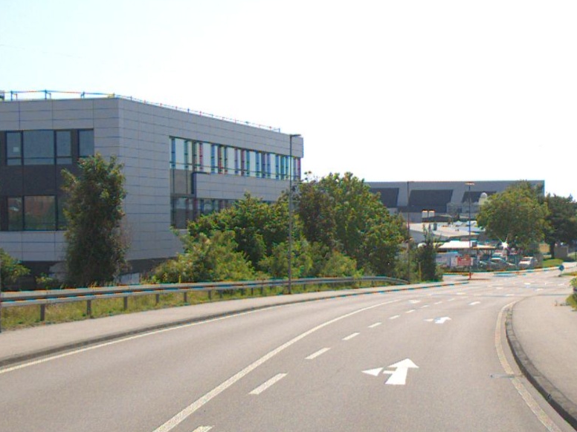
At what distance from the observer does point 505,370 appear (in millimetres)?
18320

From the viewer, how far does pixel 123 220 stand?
148 feet

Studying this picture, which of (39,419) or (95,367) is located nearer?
(39,419)

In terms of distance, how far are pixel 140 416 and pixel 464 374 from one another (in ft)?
21.3

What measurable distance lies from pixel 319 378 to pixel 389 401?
8.72 ft

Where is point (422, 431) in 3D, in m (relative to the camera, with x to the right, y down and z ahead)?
(1.26, 1.94, 11.21)

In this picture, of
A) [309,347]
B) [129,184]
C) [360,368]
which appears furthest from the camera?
[129,184]

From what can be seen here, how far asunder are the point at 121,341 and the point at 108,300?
13586 mm

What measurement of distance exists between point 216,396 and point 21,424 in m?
2.97

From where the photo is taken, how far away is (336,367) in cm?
1815

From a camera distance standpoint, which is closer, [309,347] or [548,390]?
[548,390]

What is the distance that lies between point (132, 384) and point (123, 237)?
29857mm

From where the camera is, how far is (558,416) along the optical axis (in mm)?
12350

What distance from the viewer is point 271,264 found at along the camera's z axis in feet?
220

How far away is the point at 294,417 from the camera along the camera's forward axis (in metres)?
12.2

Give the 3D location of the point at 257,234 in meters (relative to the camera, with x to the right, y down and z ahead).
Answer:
(-1.73, 1.00, 69.21)

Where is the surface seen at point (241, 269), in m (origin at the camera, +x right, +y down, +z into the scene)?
(-2.22, 2.39, 57.06)

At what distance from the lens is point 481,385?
51.5ft

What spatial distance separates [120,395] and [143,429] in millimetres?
3064

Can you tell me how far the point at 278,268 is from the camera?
67961 millimetres

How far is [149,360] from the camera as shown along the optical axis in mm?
19260

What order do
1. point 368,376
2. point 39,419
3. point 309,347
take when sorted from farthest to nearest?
point 309,347, point 368,376, point 39,419
